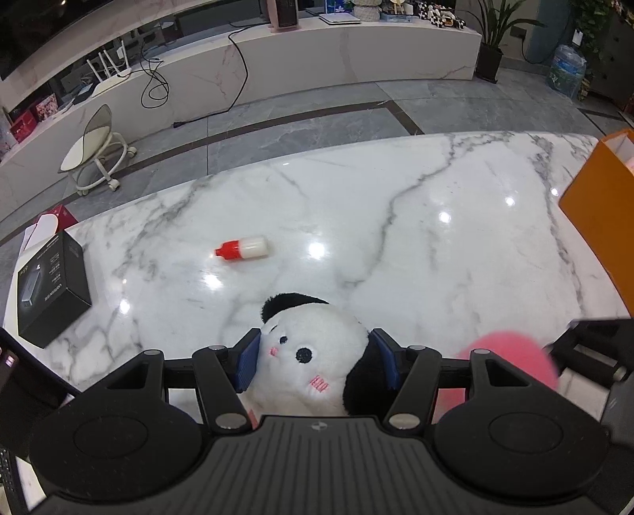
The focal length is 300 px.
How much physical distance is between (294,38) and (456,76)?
90.2 centimetres

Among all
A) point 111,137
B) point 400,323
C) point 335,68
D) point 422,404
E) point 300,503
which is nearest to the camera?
point 300,503

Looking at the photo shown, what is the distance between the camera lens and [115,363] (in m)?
0.222

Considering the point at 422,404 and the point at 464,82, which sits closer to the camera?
the point at 422,404

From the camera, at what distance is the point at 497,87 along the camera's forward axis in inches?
49.21

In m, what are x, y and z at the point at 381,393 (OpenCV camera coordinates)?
(0.027, 0.055, 0.116)

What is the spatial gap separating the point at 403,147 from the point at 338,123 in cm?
79.0

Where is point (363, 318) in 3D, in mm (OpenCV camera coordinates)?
(37, 44, 237)

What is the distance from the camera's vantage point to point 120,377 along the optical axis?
0.072 metres

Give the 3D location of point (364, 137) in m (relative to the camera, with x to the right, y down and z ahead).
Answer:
(0.164, -0.453, 0.977)

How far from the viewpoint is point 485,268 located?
0.252 meters

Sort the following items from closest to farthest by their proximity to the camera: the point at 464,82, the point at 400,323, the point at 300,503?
the point at 300,503
the point at 400,323
the point at 464,82

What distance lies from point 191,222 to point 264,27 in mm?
1216

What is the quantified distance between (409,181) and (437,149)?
80mm

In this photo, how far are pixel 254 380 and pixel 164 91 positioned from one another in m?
1.293

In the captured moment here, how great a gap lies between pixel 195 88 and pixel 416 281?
1.224 meters

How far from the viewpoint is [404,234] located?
275 mm

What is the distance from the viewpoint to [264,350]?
0.133m

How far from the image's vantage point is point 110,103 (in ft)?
2.911

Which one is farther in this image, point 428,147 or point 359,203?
point 428,147

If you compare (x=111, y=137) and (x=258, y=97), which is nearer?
(x=111, y=137)

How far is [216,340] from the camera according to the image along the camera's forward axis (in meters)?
0.232

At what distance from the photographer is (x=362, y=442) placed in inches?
2.12
